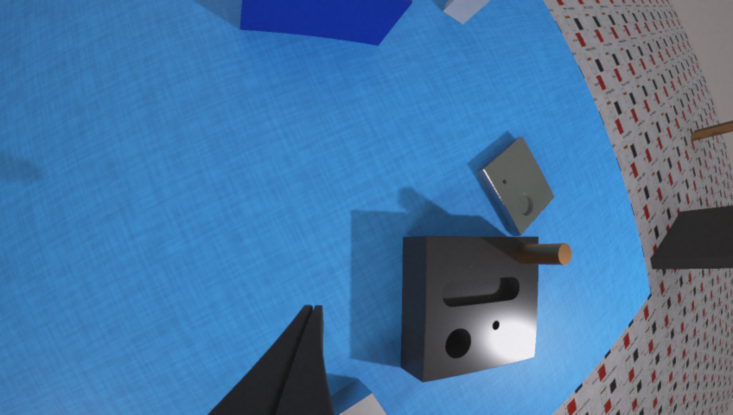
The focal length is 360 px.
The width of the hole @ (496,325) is 8 millimeters.
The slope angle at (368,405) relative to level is 0 degrees.
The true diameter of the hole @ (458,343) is 22 millimeters.
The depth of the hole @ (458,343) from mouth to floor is 25 millimeters.
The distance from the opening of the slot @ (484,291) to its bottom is 11 millimeters.
